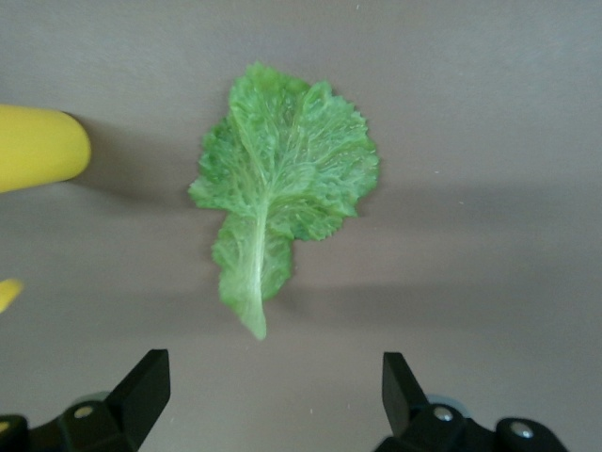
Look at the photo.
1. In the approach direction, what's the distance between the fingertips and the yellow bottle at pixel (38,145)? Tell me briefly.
Approximately 4.8cm.
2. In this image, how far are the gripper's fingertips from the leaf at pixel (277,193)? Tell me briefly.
Distance is 11.2cm.
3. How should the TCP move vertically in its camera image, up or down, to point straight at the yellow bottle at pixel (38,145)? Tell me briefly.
Direction: up.
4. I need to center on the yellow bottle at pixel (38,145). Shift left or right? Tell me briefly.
Looks like left.
